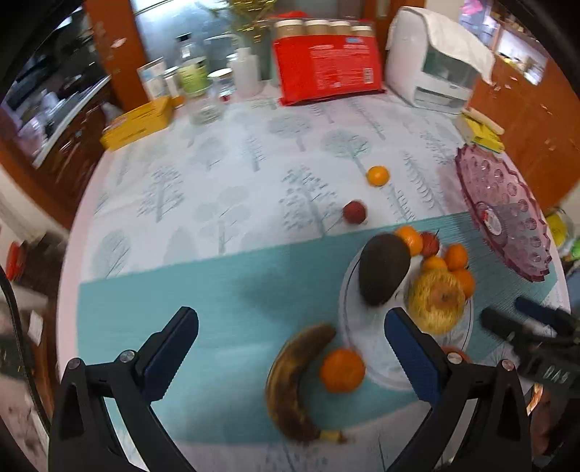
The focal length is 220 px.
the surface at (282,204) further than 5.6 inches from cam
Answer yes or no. Yes.
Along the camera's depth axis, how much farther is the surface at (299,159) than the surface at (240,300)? ~3.7 inches.
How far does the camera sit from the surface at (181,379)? ~7.9 inches.
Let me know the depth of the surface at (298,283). ~9.9 inches.
